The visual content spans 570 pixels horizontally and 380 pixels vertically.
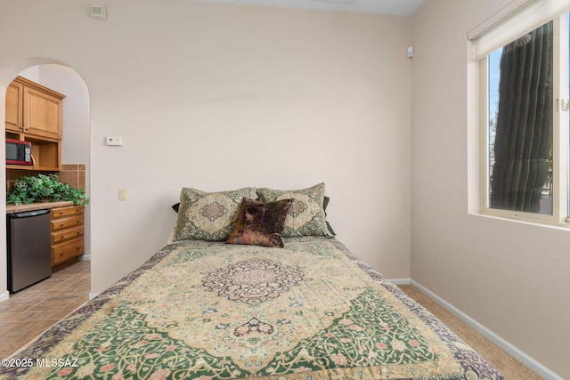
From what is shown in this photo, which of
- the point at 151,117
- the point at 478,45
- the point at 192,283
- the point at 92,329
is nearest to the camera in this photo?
the point at 92,329

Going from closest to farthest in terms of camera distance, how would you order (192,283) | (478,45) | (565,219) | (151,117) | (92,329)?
(92,329) < (192,283) < (565,219) < (478,45) < (151,117)

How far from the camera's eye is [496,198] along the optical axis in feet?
6.95

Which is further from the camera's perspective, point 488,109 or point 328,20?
point 328,20

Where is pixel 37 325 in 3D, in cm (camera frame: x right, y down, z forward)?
(-191, 105, 220)

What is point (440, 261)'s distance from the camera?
8.34ft

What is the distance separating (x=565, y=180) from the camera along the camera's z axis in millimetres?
1641

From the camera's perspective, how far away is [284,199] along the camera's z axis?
2.30 metres

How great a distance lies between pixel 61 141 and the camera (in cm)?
404

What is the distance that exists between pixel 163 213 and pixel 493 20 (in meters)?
3.02

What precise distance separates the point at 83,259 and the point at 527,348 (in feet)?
16.4

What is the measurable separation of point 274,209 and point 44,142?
3811 millimetres

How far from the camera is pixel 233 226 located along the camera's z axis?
2.24m

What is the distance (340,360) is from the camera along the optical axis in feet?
2.50

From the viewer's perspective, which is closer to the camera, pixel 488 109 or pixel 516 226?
pixel 516 226

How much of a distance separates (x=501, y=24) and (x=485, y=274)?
1.73m

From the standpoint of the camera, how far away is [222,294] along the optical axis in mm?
1189

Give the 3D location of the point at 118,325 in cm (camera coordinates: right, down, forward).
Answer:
(-54, 44, 92)

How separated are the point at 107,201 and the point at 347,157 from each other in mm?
2355

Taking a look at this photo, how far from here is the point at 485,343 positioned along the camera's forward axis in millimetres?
1929

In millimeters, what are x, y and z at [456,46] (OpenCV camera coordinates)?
(1400, -1171, 2322)

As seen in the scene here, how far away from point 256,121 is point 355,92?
105cm

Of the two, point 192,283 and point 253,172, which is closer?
point 192,283
